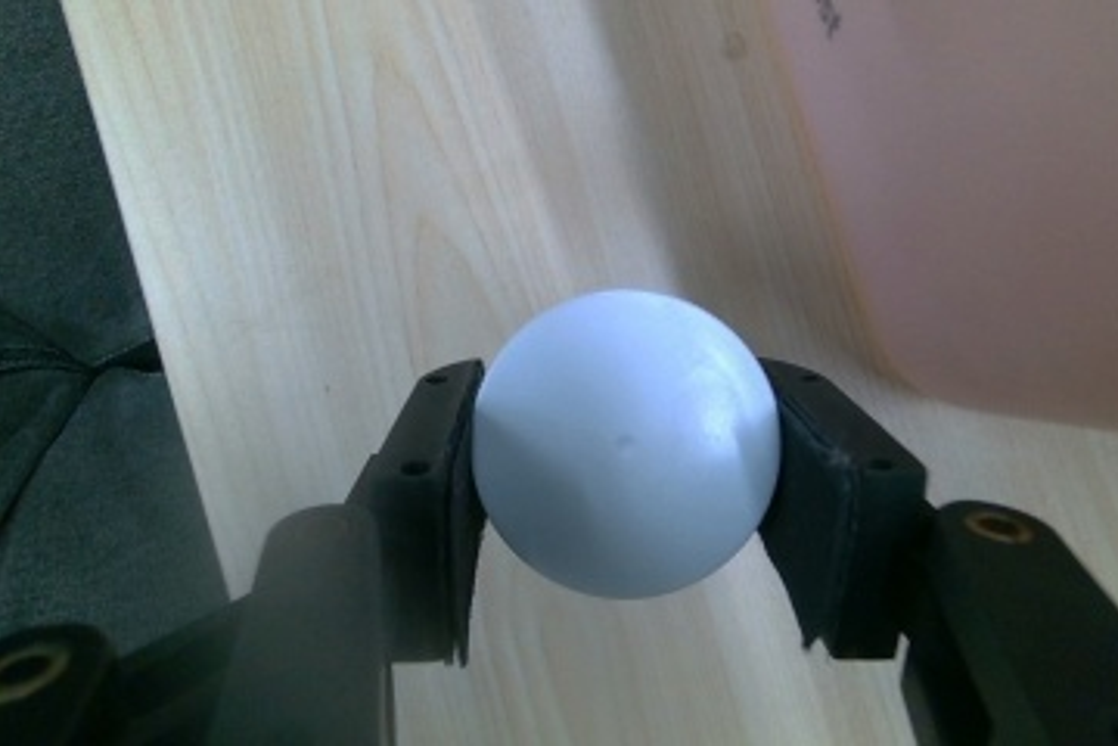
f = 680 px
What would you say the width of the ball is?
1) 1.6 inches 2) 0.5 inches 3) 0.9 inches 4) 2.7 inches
1)
